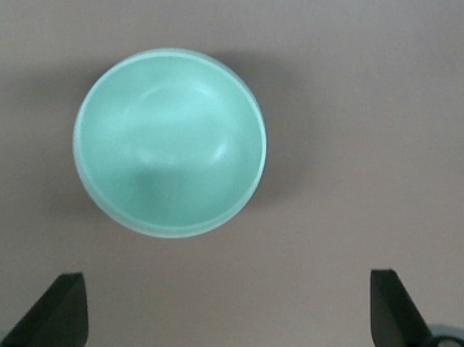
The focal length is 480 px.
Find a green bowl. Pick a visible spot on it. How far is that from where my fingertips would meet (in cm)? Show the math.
Where the fingertips would meet: at (228, 280), depth ≈ 16.4 cm
Green bowl: at (171, 134), depth ≈ 37.0 cm
Forward = object depth - fingertip depth = 37.0 - 16.4 = 20.6 cm
Right of the fingertips ≈ -5.8 cm
Down from the fingertips ≈ -3.7 cm
Total distance = sqrt(forward^2 + right^2 + down^2) = sqrt(20.6^2 + (-5.8)^2 + (-3.7)^2) = 21.7 cm
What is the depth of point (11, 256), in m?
0.386
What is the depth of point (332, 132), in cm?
37.5
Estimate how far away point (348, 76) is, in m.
0.368
